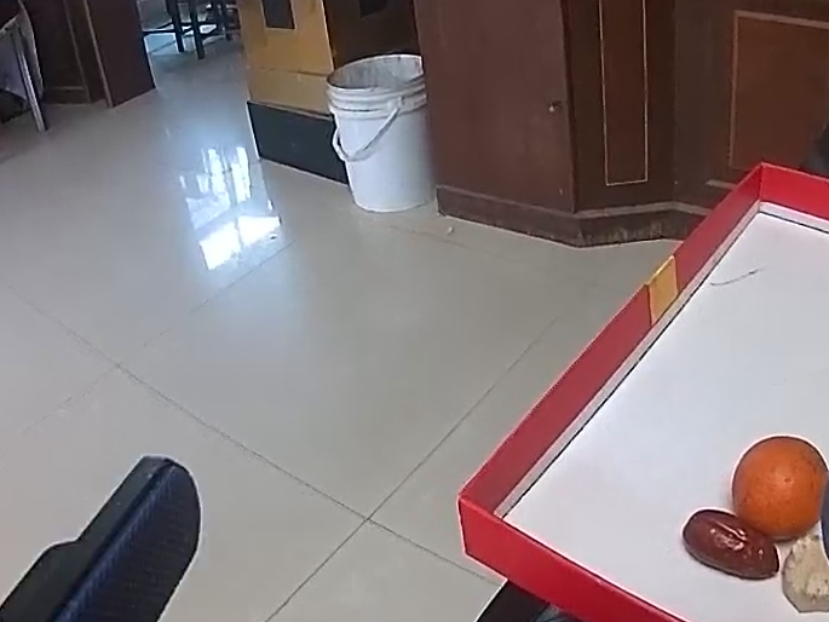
toward the tray at (592, 385), the camera-relative depth direction for the white bucket at (380, 131): closer
Carrying the white bucket at (380, 131) to the date means a horizontal move to the right in the frame.
the depth move for the date to reach the white bucket at (380, 131), relative to the camera, is farther
In this photo, the way the date must go, left or right, to reach the tray at (592, 385) is left.
For the white bucket at (380, 131) versus the date in the camera frame, the vertical direction is up.
Toward the tray at (592, 385), the white bucket at (380, 131) must move in the image in this vertical direction: down.
